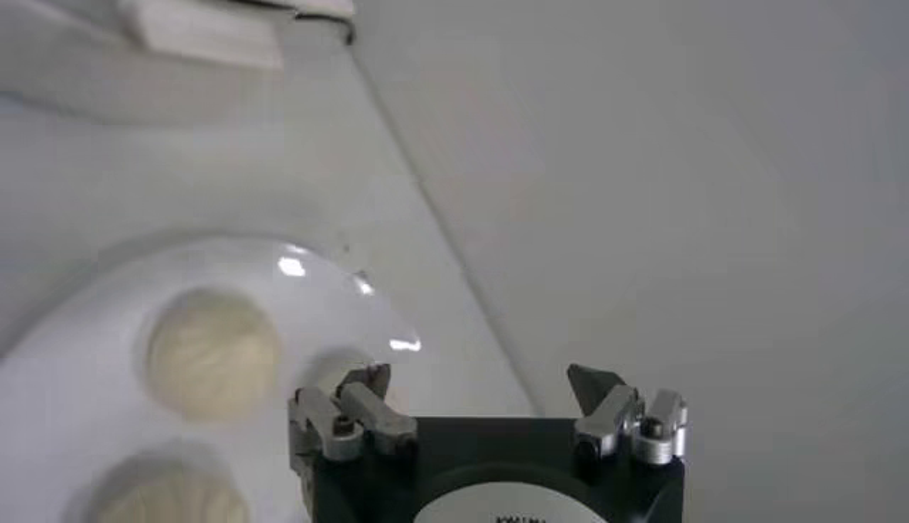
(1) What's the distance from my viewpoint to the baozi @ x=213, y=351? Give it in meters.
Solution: About 0.317 m
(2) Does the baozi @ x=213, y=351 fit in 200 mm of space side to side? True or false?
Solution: True
